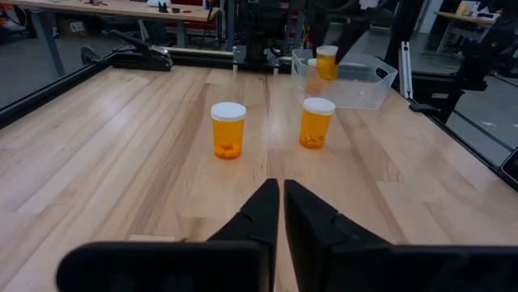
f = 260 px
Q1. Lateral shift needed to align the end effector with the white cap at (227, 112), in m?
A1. 0.054 meters left

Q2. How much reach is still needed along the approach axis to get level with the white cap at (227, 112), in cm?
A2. around 23.9 centimeters

